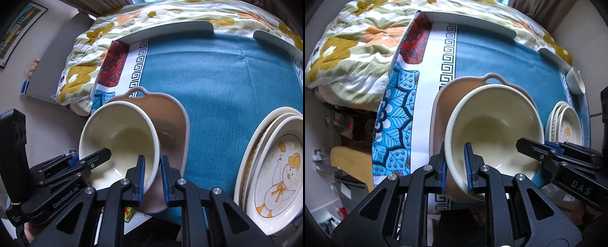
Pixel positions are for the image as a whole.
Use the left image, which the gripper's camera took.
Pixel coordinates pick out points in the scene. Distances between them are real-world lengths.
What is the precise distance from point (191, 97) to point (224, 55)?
120 millimetres

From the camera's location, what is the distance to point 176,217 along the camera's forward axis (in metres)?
0.148

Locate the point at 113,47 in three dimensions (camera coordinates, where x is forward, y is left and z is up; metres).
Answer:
(0.250, 0.105, 0.222)

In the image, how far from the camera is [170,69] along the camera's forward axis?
0.203 m

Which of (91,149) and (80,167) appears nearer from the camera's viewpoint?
(80,167)

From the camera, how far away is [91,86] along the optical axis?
1.708 ft

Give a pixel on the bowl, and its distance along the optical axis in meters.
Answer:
(121,136), 0.167 meters

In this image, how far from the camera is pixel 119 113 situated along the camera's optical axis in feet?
0.481

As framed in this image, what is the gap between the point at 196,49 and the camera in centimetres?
18.6

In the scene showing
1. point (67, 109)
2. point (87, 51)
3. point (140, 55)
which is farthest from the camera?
point (67, 109)

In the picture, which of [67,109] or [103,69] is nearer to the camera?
[103,69]

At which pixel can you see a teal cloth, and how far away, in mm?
(217,79), 162 mm

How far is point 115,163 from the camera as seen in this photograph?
0.162 meters

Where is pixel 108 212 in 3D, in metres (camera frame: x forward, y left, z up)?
(0.050, 0.024, -0.045)

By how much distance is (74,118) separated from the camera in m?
0.933

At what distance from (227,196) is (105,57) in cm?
34.5

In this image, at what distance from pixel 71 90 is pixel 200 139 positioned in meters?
0.691

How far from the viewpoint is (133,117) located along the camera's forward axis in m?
0.145

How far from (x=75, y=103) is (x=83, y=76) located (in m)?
0.164

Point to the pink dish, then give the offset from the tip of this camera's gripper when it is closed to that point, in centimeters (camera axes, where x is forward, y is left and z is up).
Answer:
(170, 121), offset (-0.4, -1.9, 4.5)
